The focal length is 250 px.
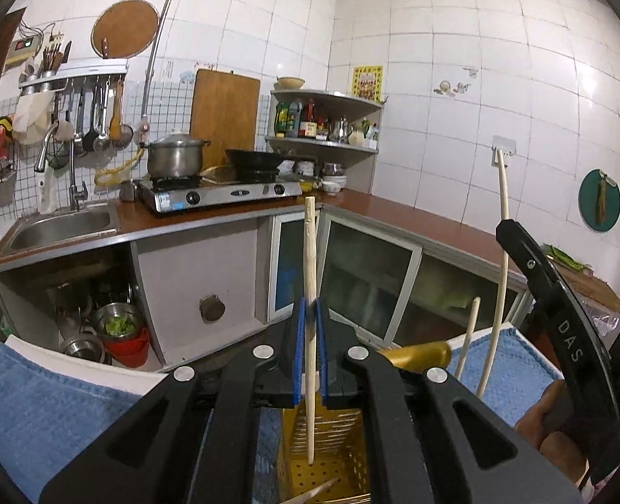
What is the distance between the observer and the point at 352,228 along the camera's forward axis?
3.936 ft

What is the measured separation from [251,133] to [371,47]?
1.112 m

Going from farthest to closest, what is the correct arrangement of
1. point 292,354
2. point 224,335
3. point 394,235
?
point 224,335
point 394,235
point 292,354

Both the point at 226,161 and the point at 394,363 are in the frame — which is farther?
the point at 226,161

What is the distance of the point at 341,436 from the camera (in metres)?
0.183

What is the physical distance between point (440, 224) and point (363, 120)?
2.890 feet

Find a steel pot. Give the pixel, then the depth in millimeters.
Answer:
(174, 156), 825 millimeters

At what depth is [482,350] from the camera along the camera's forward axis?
374mm

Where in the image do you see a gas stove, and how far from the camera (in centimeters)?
(219, 191), 91.3 centimeters

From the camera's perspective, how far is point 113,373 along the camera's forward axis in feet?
0.782

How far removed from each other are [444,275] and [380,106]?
1161mm

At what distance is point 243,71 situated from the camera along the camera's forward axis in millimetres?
1212

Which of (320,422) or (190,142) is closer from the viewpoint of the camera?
(320,422)

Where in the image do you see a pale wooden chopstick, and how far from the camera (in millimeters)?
[310, 267], 135 millimeters

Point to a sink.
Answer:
(63,226)

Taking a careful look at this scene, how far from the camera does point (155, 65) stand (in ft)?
2.736

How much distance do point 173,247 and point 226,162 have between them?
0.727 m

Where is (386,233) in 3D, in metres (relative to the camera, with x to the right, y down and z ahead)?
(0.330, -0.080, 1.066)

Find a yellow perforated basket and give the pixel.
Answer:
[343, 464]

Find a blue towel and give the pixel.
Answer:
(55, 415)

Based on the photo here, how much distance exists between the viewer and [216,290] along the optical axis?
1.069 metres

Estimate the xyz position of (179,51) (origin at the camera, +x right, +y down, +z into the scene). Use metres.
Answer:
(-0.689, -1.040, 0.880)

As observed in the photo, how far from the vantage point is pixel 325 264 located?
137.7cm
